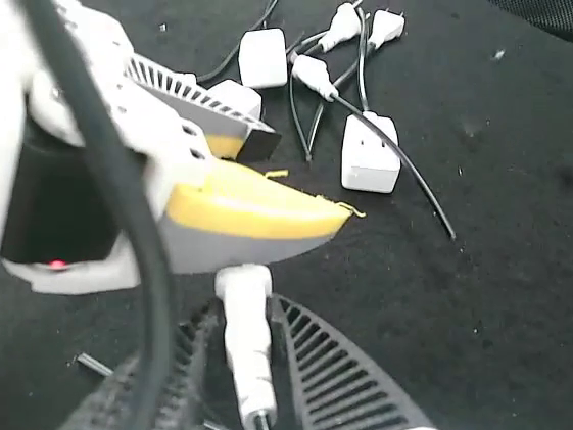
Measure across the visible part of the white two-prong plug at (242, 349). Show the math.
Actual span ≈ 1.1 cm
Endpoints: (226, 350), (271, 349)
Span in pixels = √((271 − 226)² + (350 − 349)²) = 45 px
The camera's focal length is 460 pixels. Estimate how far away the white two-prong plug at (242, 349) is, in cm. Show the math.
Distance = focal length × actual span ÷ span in pixels = 460 × 1.1 ÷ 45 = 11.2 cm
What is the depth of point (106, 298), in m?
0.211
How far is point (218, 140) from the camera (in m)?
0.153
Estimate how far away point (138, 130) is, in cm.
10.0
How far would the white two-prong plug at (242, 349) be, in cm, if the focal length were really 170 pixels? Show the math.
Distance = focal length × actual span ÷ span in pixels = 170 × 1.1 ÷ 45 = 4.2 cm
